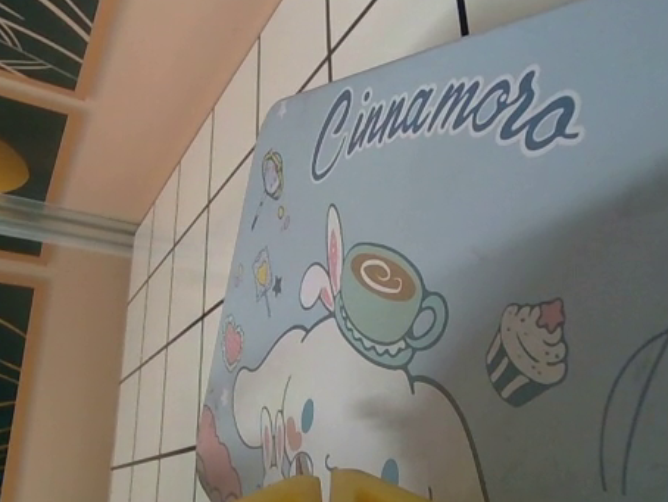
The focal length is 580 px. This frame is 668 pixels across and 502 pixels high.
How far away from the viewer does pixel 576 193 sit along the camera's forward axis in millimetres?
83

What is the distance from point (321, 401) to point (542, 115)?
73 mm

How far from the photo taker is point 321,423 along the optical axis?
0.409ft

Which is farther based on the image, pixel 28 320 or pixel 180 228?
pixel 28 320

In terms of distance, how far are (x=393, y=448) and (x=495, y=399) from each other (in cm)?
2.6

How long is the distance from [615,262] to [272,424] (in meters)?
0.094

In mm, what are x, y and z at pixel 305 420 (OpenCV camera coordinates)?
(-7, 39, 131)

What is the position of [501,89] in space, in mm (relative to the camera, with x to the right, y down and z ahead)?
(28, -27, 100)

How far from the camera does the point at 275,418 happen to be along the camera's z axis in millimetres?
142

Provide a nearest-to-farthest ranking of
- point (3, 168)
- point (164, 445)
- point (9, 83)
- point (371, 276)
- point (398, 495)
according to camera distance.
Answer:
point (398, 495)
point (371, 276)
point (164, 445)
point (9, 83)
point (3, 168)

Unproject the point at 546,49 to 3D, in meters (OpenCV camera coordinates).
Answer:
(0.033, -0.031, 0.093)

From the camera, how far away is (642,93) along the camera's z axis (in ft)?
0.254

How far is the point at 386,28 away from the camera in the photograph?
11.35 inches

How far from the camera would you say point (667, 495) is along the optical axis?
0.210ft

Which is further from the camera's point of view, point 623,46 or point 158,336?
point 158,336

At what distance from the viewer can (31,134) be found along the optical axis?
628 mm

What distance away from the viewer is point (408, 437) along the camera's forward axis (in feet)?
0.332

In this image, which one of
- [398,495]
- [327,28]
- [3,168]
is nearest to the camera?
[398,495]

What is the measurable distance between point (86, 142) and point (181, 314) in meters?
0.263

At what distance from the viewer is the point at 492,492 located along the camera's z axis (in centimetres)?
8.4

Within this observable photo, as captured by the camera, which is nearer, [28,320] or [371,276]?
[371,276]

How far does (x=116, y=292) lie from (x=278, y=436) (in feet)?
2.383

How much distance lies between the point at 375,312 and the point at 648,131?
0.191 feet
